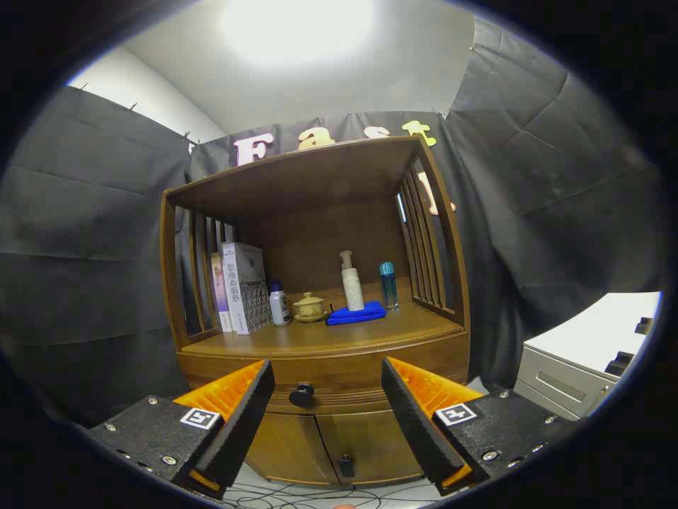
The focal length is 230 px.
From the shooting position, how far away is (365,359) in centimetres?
31.2

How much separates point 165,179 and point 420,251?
4.431 ft

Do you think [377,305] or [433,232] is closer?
[433,232]

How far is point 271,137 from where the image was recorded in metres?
1.361

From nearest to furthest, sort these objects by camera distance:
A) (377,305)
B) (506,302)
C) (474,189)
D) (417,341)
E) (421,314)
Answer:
(417,341)
(421,314)
(377,305)
(506,302)
(474,189)

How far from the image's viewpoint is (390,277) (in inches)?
22.78

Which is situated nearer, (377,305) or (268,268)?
(377,305)

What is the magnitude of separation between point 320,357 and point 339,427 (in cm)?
17.1

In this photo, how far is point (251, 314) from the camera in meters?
0.509

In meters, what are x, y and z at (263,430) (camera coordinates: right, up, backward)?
(-0.141, -0.396, -0.305)

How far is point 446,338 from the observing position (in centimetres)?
30.5

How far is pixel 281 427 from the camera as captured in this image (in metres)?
0.303

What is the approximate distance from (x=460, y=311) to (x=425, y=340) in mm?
78

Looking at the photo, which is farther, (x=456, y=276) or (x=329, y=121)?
(x=329, y=121)

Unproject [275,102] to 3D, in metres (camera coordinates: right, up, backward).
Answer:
(-0.684, 2.028, -2.052)

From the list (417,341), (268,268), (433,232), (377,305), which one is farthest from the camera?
(268,268)

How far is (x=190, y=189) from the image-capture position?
1.300 ft

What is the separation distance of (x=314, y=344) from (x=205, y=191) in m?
0.421

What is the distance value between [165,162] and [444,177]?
1634 mm

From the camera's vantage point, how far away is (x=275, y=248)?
70.5 cm

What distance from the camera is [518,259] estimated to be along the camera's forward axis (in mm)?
835

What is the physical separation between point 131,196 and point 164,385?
100.0 centimetres

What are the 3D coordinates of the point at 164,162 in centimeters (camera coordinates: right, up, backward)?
(-101.7, 65.2, -98.1)
